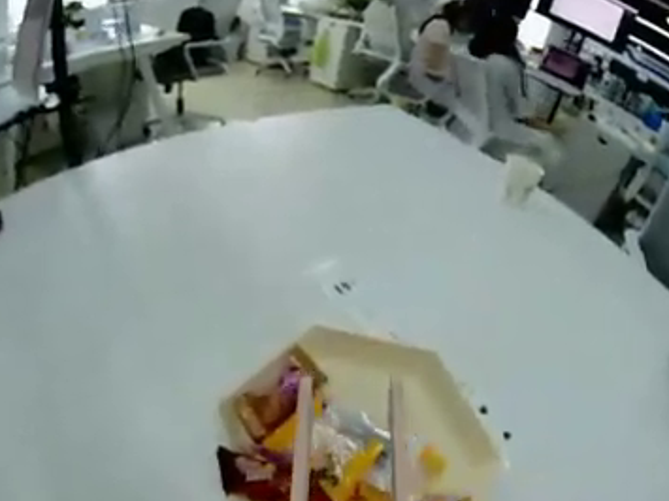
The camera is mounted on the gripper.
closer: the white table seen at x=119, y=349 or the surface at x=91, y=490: The surface at x=91, y=490
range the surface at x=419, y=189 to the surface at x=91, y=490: 61.2 cm
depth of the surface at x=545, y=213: 69.8 cm
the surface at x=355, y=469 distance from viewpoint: 23.4 cm
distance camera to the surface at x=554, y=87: 205.5 cm
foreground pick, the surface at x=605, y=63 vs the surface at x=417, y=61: The surface at x=417, y=61
